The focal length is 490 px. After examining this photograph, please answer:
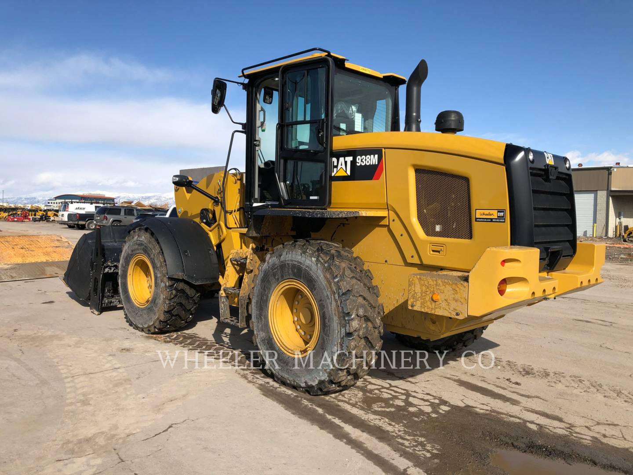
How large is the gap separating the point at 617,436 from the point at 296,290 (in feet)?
8.91

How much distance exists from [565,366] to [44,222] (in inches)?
1763

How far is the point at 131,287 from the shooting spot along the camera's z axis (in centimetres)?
643

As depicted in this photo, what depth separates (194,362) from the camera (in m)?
5.00

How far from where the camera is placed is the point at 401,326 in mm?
4312

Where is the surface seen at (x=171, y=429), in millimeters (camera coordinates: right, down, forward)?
(-1032, 1367, 3482)

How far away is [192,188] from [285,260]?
95.1 inches

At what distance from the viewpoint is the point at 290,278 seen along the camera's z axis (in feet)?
14.0

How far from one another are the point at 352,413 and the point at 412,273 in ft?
3.99

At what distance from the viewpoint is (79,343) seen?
5602mm

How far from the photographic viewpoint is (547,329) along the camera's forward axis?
22.4ft

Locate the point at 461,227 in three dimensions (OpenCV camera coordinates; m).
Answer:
(1.15, -0.08, 3.87)

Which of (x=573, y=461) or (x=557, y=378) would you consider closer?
(x=573, y=461)

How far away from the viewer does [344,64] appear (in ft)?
15.5

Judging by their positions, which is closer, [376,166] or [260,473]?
[260,473]

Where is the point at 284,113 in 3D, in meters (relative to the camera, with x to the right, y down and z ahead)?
(-0.32, -1.22, 4.80)

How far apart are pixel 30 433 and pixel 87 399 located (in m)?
0.62

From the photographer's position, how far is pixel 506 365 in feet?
17.1

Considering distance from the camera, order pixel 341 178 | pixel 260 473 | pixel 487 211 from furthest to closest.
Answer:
pixel 341 178 → pixel 487 211 → pixel 260 473

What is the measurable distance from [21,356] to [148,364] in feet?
4.61

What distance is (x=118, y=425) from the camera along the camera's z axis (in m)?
3.52

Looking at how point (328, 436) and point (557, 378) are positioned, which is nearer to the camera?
point (328, 436)

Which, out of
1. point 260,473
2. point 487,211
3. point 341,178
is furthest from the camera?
point 341,178
